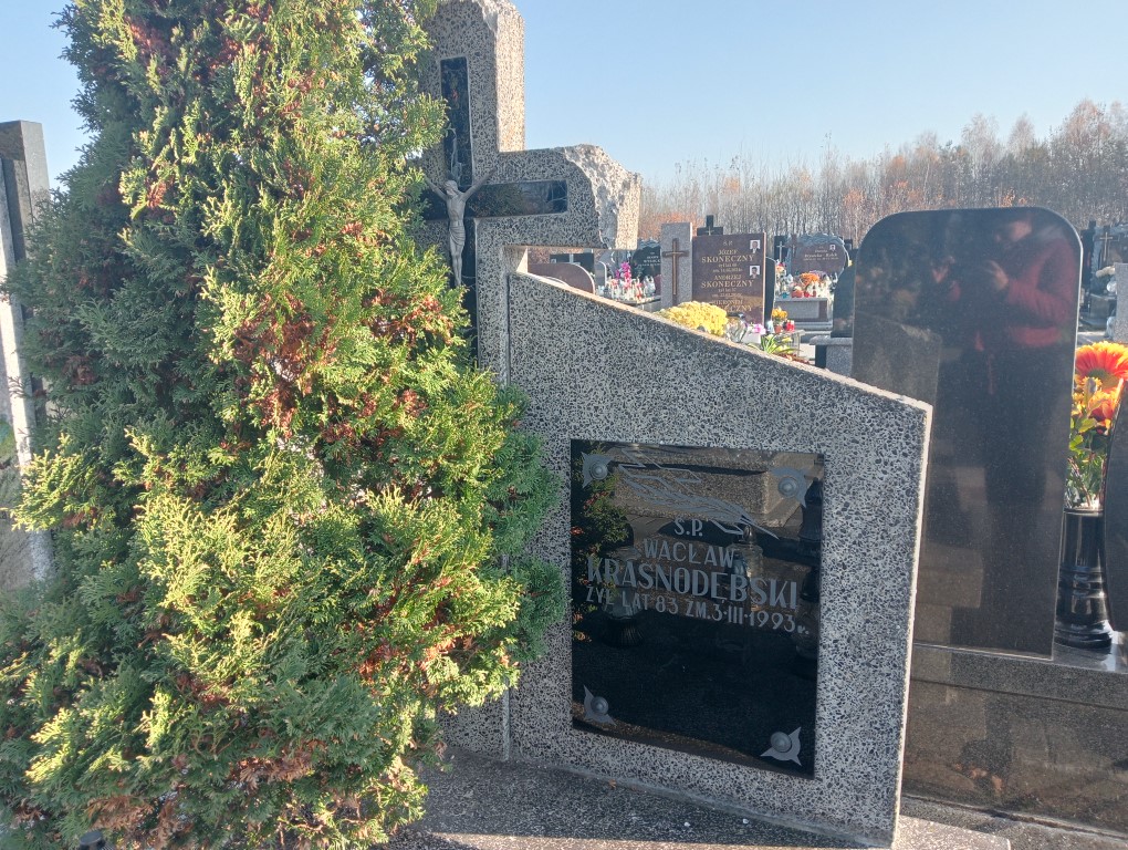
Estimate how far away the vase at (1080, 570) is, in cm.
213.4
